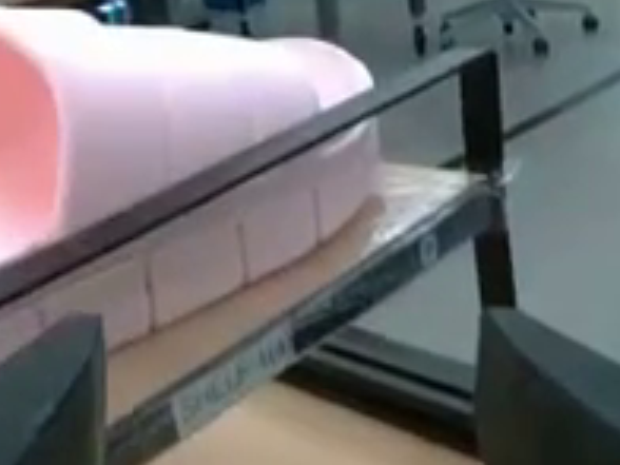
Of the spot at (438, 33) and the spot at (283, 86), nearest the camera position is the spot at (283, 86).
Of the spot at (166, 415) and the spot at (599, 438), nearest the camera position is the spot at (599, 438).
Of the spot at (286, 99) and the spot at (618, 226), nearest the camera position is the spot at (286, 99).
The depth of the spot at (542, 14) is 4.516m.
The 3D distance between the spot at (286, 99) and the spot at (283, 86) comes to 0.004m.
